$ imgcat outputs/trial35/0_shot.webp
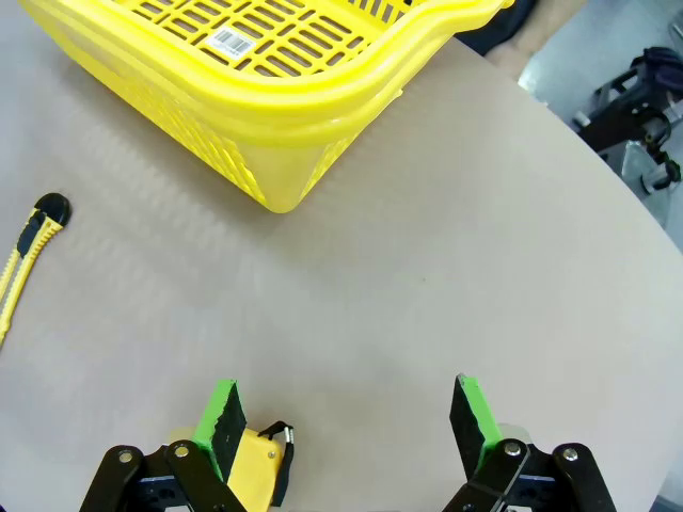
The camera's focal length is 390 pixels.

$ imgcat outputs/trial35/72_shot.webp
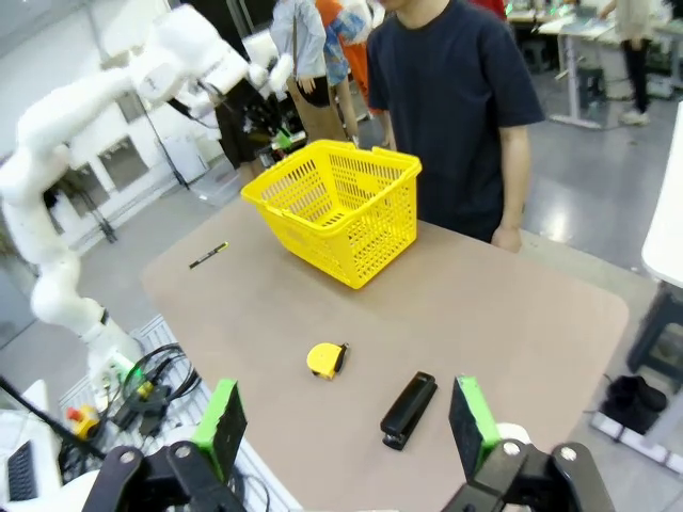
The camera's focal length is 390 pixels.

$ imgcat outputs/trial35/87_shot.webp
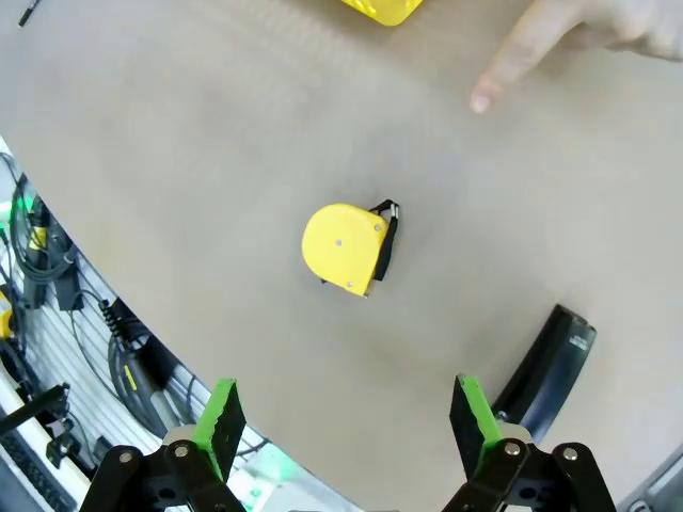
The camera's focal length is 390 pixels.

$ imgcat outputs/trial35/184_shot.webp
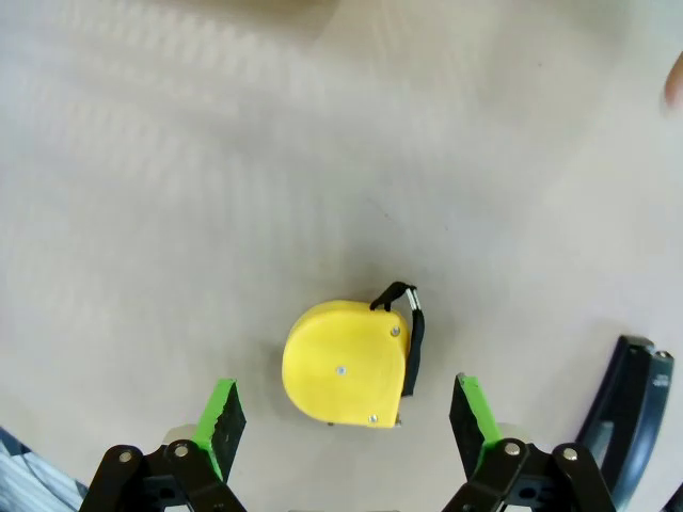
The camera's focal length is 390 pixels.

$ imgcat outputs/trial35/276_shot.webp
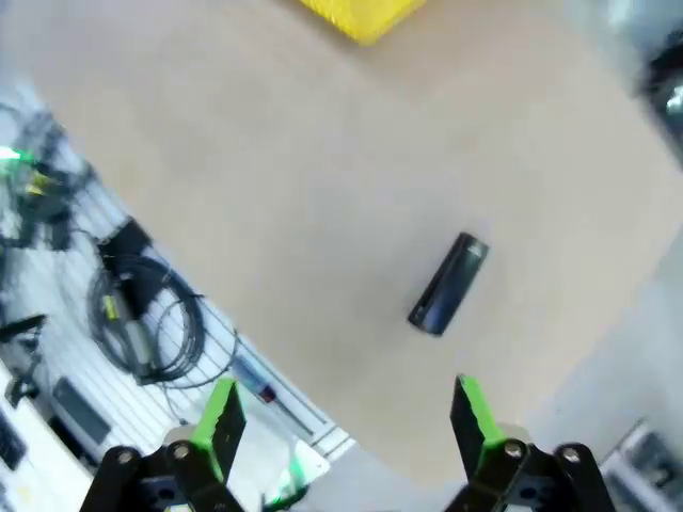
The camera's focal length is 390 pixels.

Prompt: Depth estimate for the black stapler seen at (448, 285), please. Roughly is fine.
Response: It's 39 centimeters away.

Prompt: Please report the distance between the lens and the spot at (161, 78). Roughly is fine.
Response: It's 43 centimeters away.

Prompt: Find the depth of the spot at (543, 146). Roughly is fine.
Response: I'd estimate 41 centimeters.

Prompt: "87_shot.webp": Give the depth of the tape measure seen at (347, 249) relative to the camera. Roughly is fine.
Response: It's about 27 centimeters away.

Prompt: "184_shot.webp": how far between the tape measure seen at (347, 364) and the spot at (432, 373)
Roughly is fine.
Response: About 5 centimeters, straight-line.

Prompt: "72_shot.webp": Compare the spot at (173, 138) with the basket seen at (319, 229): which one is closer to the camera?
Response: Looks like the basket seen at (319, 229).

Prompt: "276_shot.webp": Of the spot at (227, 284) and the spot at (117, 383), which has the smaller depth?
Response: the spot at (227, 284)

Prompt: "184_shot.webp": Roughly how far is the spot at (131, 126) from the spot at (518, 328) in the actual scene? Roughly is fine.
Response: 23 centimeters

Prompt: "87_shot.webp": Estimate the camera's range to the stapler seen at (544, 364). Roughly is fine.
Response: 25 centimeters or so.

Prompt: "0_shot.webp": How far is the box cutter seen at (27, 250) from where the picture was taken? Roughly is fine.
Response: I'd estimate 22 centimeters.

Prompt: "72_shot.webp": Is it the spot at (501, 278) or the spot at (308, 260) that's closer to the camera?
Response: Looks like the spot at (501, 278).

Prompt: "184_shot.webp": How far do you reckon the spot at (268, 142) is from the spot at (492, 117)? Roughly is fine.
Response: Looks like 11 centimeters.

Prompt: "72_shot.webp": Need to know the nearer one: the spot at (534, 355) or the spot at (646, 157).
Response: Closer: the spot at (534, 355)

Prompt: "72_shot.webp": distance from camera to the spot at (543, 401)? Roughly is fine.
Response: 49 centimeters, roughly.

